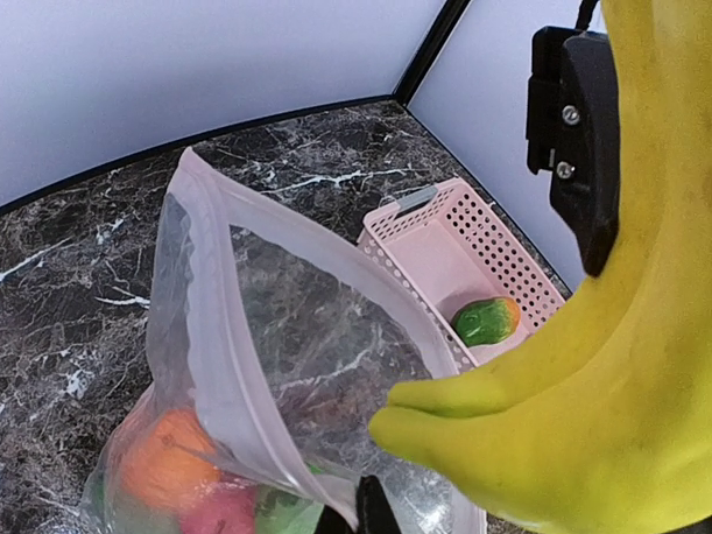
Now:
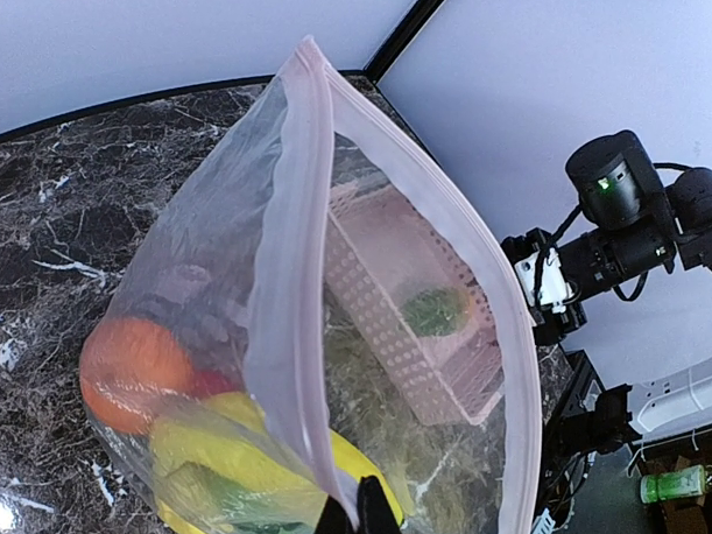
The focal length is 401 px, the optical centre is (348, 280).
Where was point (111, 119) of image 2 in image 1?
[158, 163]
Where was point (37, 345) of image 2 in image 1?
[105, 375]
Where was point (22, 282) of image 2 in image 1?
[87, 318]
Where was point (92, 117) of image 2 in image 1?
[140, 162]
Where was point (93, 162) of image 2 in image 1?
[145, 204]
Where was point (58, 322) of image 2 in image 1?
[124, 352]
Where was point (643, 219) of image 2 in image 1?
moved
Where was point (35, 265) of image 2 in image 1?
[98, 301]
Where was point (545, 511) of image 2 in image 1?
hidden
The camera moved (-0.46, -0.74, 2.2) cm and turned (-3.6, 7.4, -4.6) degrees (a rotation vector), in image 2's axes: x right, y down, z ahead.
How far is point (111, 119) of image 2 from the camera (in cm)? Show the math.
Match in image 1: (158, 163)
Lens distortion: too large to triangulate
Depth by eye ≈ 40.6 cm
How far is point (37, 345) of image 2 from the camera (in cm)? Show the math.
Match in image 1: (105, 375)
Lens distortion: too large to triangulate
Depth by eye ≈ 28.0 cm
